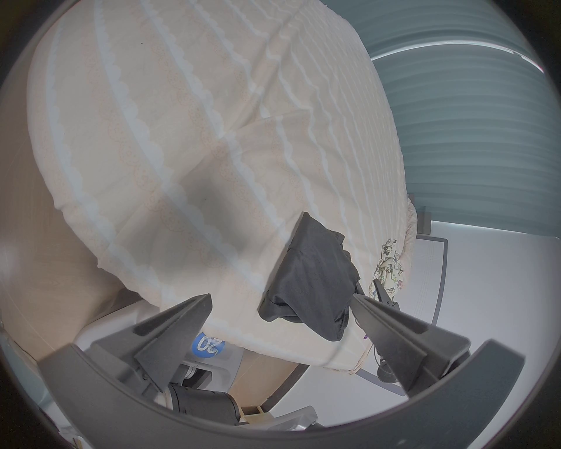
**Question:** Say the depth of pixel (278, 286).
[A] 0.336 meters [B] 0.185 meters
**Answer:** [B]

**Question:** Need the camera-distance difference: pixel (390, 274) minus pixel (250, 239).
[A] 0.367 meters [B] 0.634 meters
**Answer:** [A]

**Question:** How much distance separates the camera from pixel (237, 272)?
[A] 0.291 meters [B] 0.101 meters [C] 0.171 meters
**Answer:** [C]

